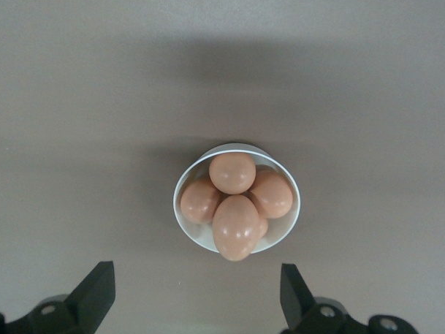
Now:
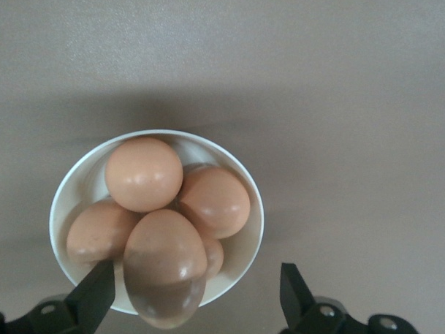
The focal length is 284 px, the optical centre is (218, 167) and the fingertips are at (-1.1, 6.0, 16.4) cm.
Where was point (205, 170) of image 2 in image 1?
[269, 174]
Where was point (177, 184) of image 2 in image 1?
[251, 181]
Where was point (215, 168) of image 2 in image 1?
[275, 174]
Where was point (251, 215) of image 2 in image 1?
[291, 209]
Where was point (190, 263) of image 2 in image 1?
[251, 229]
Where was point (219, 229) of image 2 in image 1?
[270, 213]
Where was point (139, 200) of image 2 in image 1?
[228, 187]
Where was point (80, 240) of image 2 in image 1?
[190, 202]
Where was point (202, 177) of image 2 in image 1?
[266, 179]
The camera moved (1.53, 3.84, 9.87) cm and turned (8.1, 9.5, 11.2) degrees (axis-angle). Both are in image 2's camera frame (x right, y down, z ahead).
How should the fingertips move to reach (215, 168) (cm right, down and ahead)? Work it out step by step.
Match in image 1: (275, 174)
Lens distortion: small
With the camera's turn undone = (275, 174) rotated by (-8.1, -9.5, -11.2) degrees = (232, 207)
Shift in y = 207 - 168 = 39 px
Pixels from centre = 207 - 167 = 40 px
Depth = (focal length × move down - pixels from centre × move ahead) / shift = (284 × 3.84 - 40 × 9.87) / 39 = (1090.56 - 394.8) / 39 = 695.76 / 39 = 17.8 cm
Right of the camera = (x - centre x) × depth / focal length = (215 - 218) × 17.8 / 284 = -0.2 cm
Down from the camera = (y - centre y) × depth / focal length = (168 - 167) × 17.8 / 284 = 0.1 cm
Offset = (right, down, depth) - fingertips = (-0.2, 0.1, 17.8) - (-1.1, 6.0, 16.4) = (0.9, -5.9, 1.4) cm
Is that point where the fingertips would close? no
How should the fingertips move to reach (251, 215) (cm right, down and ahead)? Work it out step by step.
Match in image 1: (291, 209)
Lens distortion: small
With the camera's turn undone = (291, 209) rotated by (-8.1, -9.5, -11.2) degrees = (255, 238)
Shift in y = 238 - 215 = 23 px
Pixels from centre = 238 - 167 = 71 px
Depth = (focal length × move down - pixels from centre × move ahead) / shift = (284 × 3.84 - 71 × 9.87) / 23 = (1090.56 - 700.77) / 23 = 389.79 / 23 = 16.9 cm
Right of the camera = (x - centre x) × depth / focal length = (251 - 218) × 16.9 / 284 = 2.0 cm
Down from the camera = (y - centre y) × depth / focal length = (215 - 167) × 16.9 / 284 = 2.9 cm
Offset = (right, down, depth) - fingertips = (2.0, 2.9, 16.9) - (-1.1, 6.0, 16.4) = (3.1, -3.1, 0.5) cm
Is that point where the fingertips would close? no
